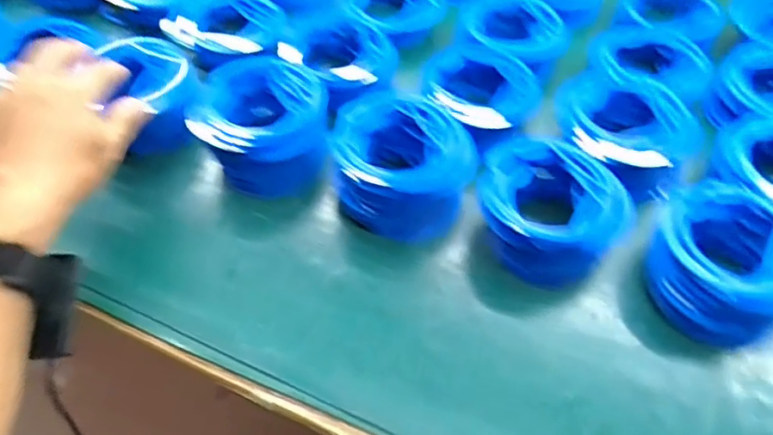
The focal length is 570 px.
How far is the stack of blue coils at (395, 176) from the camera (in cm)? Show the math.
Edges: (403, 92), (403, 241)
True size ≈ 12.4 cm
Apparent size = 241 - 92 = 149 px
Distance from the camera = focal length * true size / apparent size = 570 * 12.4 / 149 = 47.4 cm
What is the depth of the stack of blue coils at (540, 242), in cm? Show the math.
Edges: (481, 211), (634, 211)
True size ≈ 12.1 cm
Apparent size = 634 - 481 = 153 px
Distance from the camera = focal length * true size / apparent size = 570 * 12.1 / 153 = 45.1 cm
